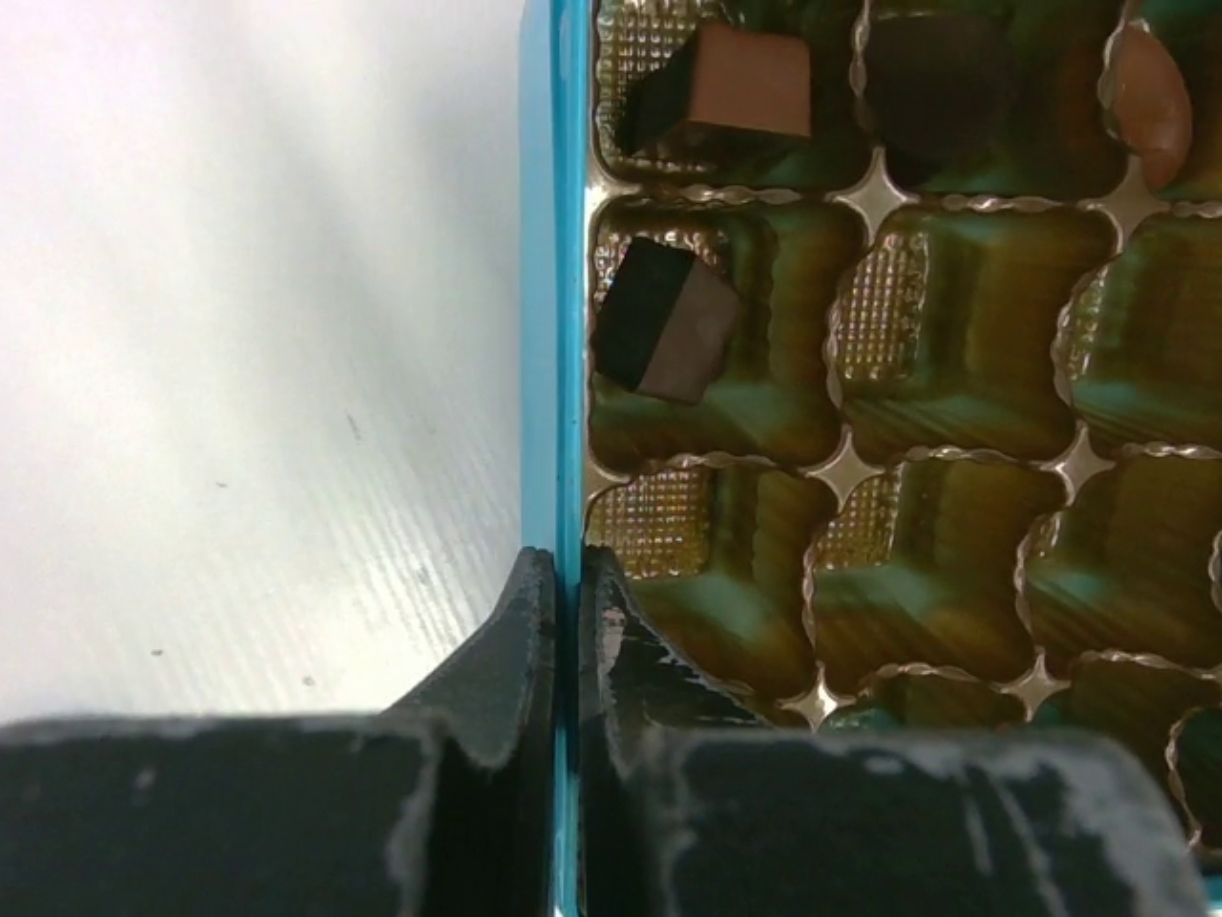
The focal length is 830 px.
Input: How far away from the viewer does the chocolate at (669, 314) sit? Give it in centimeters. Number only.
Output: 17.7
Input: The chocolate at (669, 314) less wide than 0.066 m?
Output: yes
